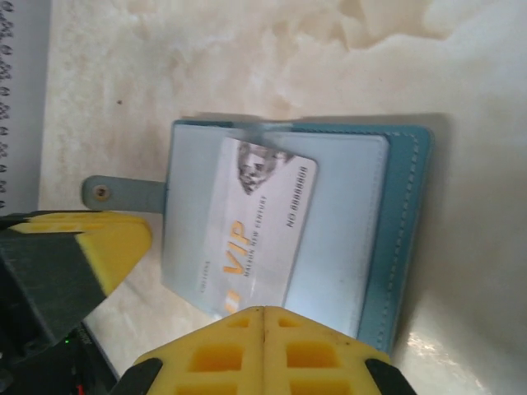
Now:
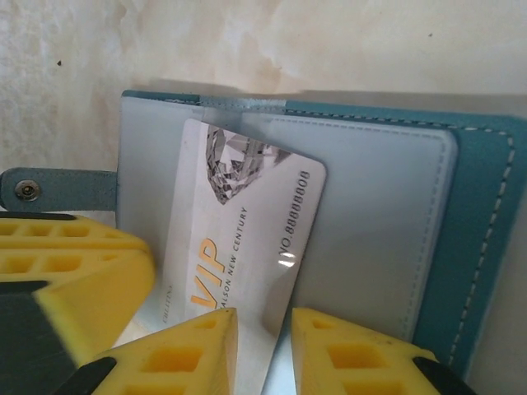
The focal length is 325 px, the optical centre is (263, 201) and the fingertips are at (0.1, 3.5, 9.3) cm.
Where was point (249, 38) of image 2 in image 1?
[268, 82]
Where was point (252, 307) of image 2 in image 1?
[268, 268]
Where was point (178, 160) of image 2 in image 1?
[216, 166]
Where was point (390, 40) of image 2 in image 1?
[358, 83]
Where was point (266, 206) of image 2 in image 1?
[278, 193]
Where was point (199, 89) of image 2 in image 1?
[233, 118]
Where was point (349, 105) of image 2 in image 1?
[332, 124]
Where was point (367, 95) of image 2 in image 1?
[345, 118]
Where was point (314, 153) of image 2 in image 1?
[309, 155]
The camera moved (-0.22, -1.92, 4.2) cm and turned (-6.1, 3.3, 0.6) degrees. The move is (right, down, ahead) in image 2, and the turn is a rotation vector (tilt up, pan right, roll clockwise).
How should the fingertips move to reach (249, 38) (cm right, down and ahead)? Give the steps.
In image 1: (268, 82)
Lens distortion: small
With the camera's turn undone = (268, 82) rotated by (6.1, -3.3, -0.6) degrees = (248, 41)
Disparity in y = 41 - 38 = 3 px, too small to triangulate
Estimated depth ≈ 10.6 cm
Right of the camera = (x - centre x) * depth / focal length = (249 - 263) * 10.6 / 325 = -0.5 cm
Down from the camera = (y - centre y) * depth / focal length = (38 - 201) * 10.6 / 325 = -5.3 cm
From the fingertips = (right, down, depth) - fingertips = (-0.5, -5.3, 10.6) - (0.1, 3.5, 9.3) = (-0.6, -8.8, 1.3) cm
Between the fingers? no
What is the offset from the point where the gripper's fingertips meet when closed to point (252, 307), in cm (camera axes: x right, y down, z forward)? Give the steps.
In image 1: (268, 268)
Lens distortion: small
With the camera's turn undone = (268, 268) rotated by (6.1, -3.3, -0.6) degrees = (250, 233)
Disparity in y = 233 - 307 = -74 px
Pixels from centre = 233 - 201 = 32 px
Depth = (focal length * move down - pixels from centre * move ahead) / disparity = (325 * (-1.92) - 32 * 4.2) / (-74) = (-624 - 134.4) / (-74) = -758.4 / (-74) = 10.2 cm
Right of the camera = (x - centre x) * depth / focal length = (252 - 263) * 10.2 / 325 = -0.3 cm
Down from the camera = (y - centre y) * depth / focal length = (307 - 201) * 10.2 / 325 = 3.3 cm
From the fingertips = (right, down, depth) - fingertips = (-0.3, 3.3, 10.2) - (0.1, 3.5, 9.3) = (-0.4, -0.2, 0.9) cm
Between the fingers? maybe
